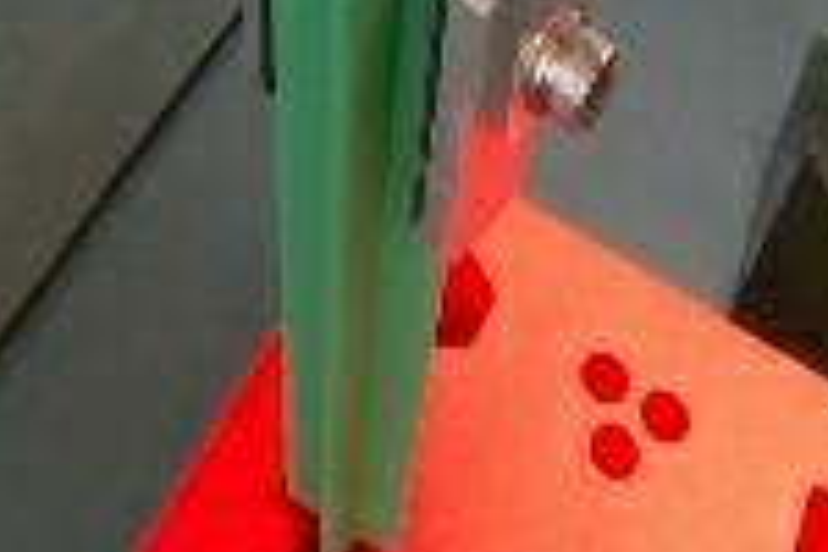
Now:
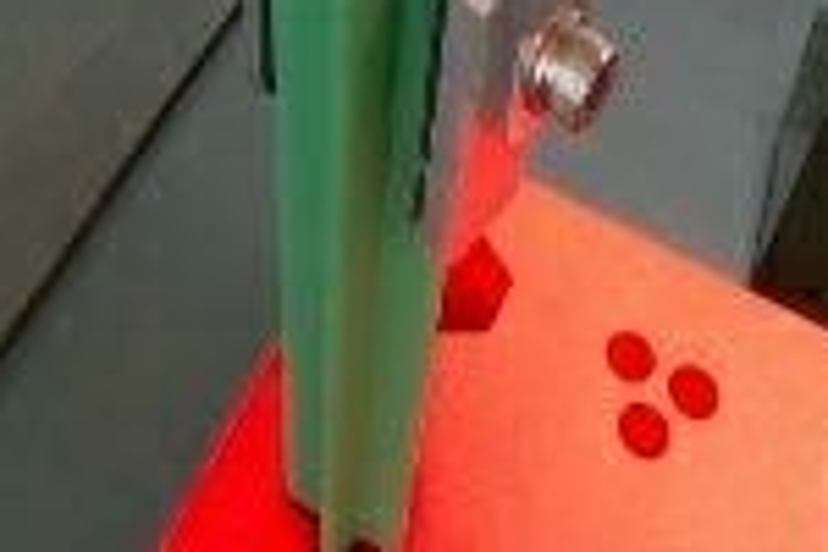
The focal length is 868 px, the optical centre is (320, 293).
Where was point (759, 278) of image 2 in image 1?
[738, 308]
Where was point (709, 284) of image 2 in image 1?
[687, 311]
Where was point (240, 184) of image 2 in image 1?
[241, 183]
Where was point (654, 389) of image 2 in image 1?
[626, 411]
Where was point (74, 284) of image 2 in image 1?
[78, 272]
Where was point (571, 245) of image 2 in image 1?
[554, 266]
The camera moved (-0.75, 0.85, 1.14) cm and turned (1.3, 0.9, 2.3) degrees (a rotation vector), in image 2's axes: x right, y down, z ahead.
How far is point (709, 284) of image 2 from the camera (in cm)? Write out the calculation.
Match in image 1: (687, 311)
Lens distortion: small
Corrected for the turn = (687, 311) rotated by (-1.3, -0.9, -2.3) degrees = (672, 316)
Shift in x = 672 − 709 = -37 px
Pixels from centre = 672 − 320 = 352 px
Depth = (focal length × move right − pixels from centre × move ahead) / shift = (868 × (-0.75) − 352 × 1.14) / (-37) = (-651 − 401.28) / (-37) = -1052.28 / (-37) = 28.4 cm
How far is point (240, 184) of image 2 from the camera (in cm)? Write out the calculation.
Match in image 1: (241, 183)
Lens distortion: small, but non-square pixels can throw off triangulation
Depth by eye ≈ 36.7 cm
